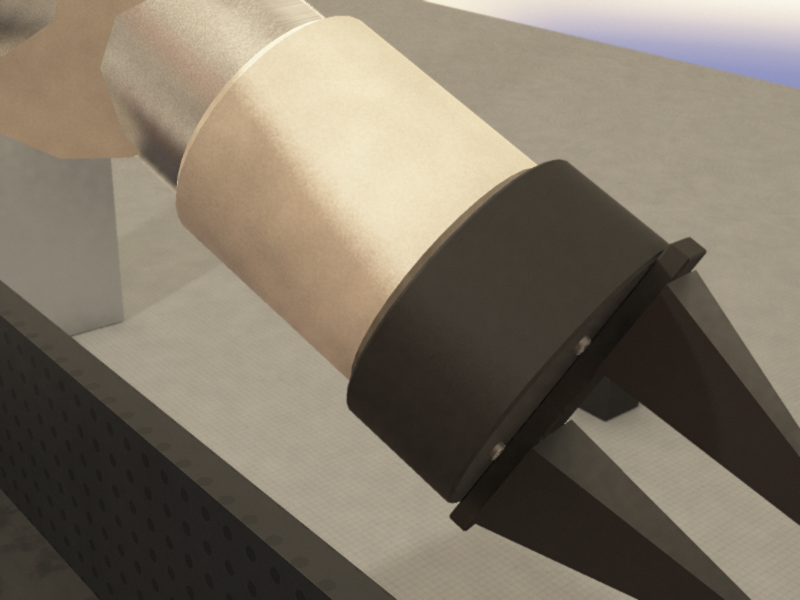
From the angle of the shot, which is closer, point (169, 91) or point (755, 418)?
point (755, 418)

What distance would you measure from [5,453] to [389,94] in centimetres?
53.7

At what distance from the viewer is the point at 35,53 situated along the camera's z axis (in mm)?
299

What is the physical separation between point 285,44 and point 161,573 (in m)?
0.37

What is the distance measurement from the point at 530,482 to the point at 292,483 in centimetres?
161.1

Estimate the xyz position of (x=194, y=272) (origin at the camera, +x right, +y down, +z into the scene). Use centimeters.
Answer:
(-46.5, -6.2, 262.9)

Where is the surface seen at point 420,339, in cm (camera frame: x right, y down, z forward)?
(0.5, 0.9, 26.0)

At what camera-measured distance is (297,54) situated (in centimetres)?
28.4

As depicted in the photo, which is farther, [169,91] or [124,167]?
[124,167]

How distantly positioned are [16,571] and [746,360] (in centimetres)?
53.4

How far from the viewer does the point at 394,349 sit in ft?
0.86

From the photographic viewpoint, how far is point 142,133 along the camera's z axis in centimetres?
30.4

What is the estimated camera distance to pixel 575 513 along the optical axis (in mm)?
280

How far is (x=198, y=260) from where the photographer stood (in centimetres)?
269.3

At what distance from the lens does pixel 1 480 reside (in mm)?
757

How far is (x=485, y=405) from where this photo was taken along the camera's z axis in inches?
10.03

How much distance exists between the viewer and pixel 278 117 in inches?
10.94

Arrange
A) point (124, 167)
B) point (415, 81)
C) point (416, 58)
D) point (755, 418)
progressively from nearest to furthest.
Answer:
point (755, 418)
point (415, 81)
point (124, 167)
point (416, 58)

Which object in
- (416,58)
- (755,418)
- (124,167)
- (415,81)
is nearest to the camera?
(755,418)

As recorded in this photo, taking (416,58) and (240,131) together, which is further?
(416,58)

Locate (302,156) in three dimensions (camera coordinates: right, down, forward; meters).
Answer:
(-0.023, -0.034, 0.275)

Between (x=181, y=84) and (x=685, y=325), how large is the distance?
0.14 m

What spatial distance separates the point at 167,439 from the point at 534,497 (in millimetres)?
309
